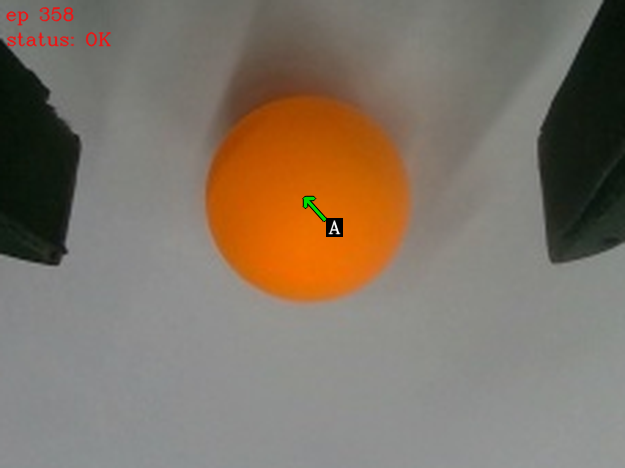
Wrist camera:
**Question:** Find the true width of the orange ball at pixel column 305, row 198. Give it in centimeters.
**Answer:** 3.7 cm

